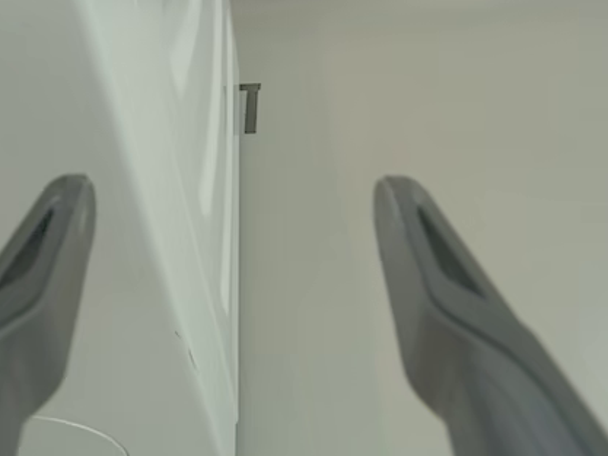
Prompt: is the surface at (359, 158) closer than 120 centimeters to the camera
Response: Yes

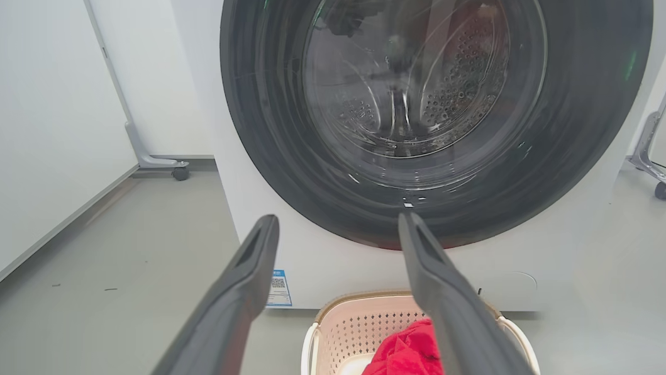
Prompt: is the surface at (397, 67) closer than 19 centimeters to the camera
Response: No

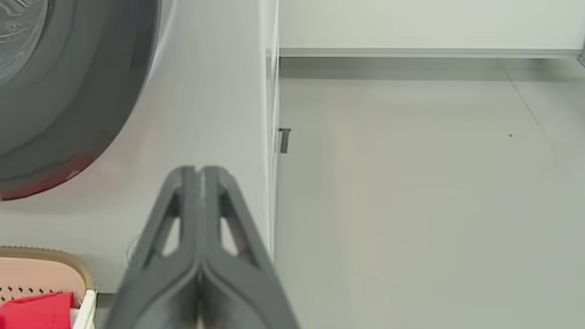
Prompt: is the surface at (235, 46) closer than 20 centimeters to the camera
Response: No

